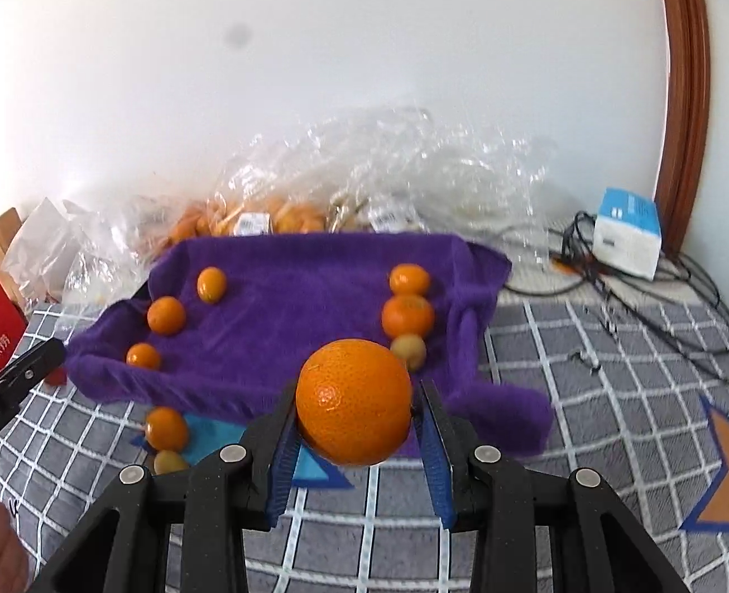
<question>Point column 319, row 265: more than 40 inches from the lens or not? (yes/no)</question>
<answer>no</answer>
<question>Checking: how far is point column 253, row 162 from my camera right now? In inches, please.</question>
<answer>16.6</answer>
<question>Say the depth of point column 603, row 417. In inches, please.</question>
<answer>7.2</answer>
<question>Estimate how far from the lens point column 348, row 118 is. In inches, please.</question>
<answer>16.6</answer>
